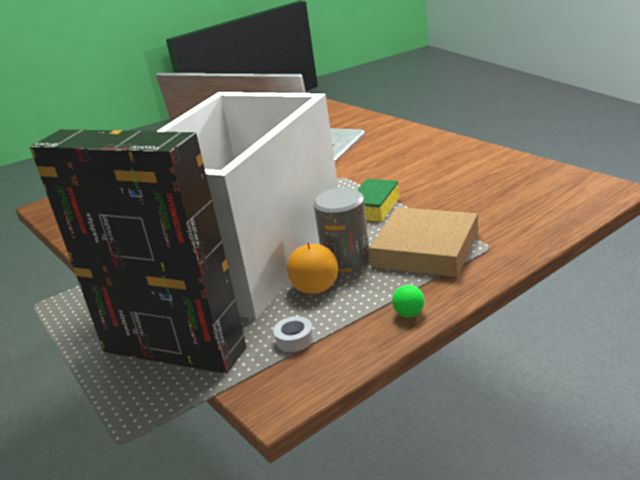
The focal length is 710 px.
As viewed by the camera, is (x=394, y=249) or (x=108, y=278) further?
(x=394, y=249)

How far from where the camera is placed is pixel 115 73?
3843mm

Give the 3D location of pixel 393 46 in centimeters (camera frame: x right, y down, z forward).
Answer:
(47.6, -125.3, 457.1)

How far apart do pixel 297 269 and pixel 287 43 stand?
10.567 feet

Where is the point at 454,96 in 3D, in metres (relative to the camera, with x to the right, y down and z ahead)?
(0.713, -0.761, 3.744)

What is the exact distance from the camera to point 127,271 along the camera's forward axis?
2.818ft

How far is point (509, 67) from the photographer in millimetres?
4040

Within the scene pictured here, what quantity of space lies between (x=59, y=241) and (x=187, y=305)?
0.545 m

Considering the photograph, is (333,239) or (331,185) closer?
(333,239)

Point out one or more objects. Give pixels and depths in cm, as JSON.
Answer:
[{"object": "can", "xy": [343, 227], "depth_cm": 101.1}, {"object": "ball", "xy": [408, 301], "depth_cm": 91.6}]

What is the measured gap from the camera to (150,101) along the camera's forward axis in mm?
3989

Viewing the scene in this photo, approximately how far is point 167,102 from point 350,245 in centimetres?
60.9

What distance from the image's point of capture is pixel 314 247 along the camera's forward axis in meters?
0.998

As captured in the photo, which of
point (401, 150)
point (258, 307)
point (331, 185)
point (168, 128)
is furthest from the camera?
point (401, 150)

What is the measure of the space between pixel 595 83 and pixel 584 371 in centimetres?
214.8

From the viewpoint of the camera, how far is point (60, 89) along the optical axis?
12.289ft

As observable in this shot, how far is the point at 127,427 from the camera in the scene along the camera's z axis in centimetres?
82.6

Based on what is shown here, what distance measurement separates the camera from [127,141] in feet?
2.570
